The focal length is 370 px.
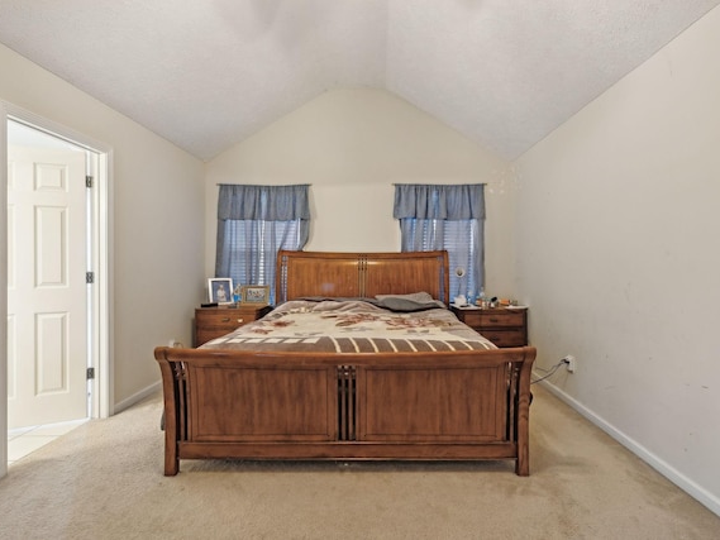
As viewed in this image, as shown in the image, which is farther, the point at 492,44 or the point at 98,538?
the point at 492,44

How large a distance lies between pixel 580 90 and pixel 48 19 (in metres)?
3.42

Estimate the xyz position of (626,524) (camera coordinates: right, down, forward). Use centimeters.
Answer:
(120, 114, 163)

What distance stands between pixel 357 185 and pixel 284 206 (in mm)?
908

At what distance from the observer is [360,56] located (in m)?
3.83

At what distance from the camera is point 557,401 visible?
3165mm

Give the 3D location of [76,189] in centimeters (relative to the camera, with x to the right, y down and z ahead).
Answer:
(-213, -61, 292)

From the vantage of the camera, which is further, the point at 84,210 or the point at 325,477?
the point at 84,210

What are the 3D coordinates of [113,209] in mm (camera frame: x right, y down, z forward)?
(-1933, -477, 3032)

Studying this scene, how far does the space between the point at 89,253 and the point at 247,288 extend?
1.58 m

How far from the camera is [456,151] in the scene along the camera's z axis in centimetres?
444

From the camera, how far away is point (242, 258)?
455 centimetres

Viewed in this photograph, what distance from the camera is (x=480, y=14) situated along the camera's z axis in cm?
258

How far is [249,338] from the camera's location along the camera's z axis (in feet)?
7.94

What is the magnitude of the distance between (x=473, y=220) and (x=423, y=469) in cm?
304

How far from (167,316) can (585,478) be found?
3641mm

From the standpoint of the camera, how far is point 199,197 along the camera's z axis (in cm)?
440

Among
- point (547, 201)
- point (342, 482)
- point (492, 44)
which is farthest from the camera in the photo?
point (547, 201)

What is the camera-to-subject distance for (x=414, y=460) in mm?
2125

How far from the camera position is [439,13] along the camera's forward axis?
2766 mm

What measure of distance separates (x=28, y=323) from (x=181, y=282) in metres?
1.33

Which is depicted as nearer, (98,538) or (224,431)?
(98,538)

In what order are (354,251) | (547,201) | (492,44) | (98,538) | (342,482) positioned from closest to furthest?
(98,538) → (342,482) → (492,44) → (547,201) → (354,251)
